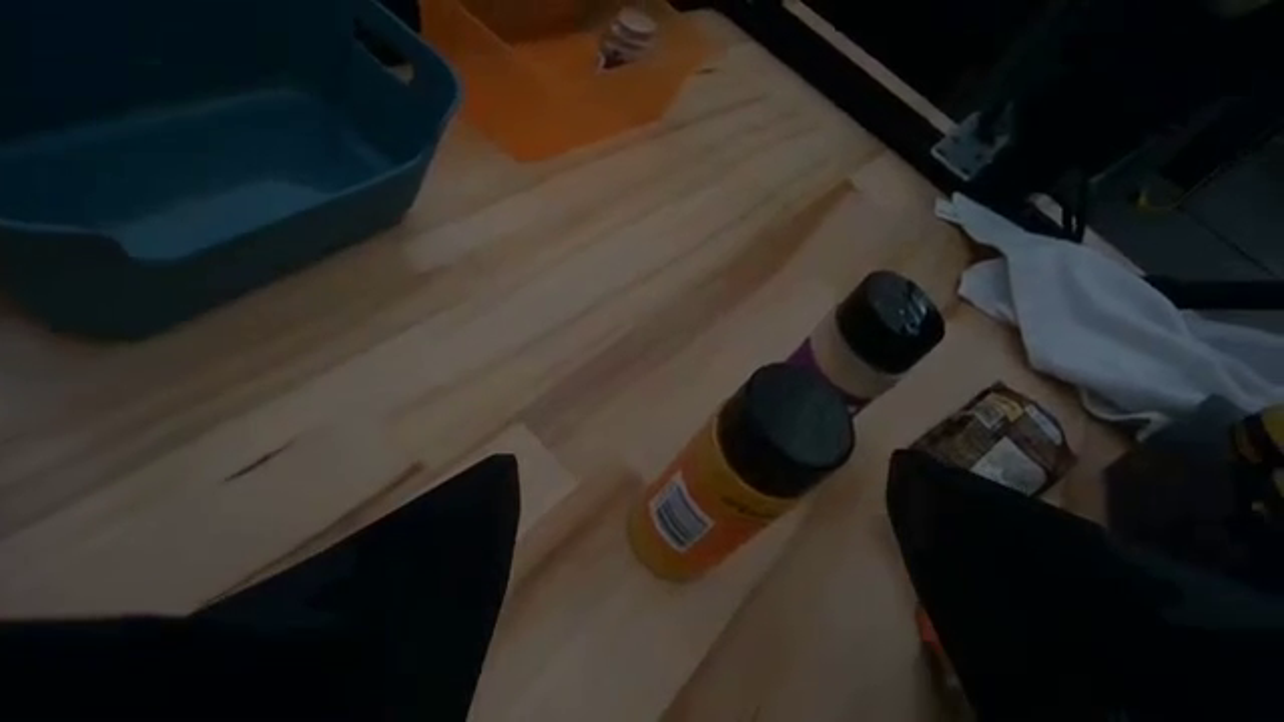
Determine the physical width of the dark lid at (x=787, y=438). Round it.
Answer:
5 centimeters
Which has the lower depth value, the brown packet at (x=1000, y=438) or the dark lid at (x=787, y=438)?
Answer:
the dark lid
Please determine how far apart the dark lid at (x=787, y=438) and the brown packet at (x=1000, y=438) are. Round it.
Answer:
29 centimeters
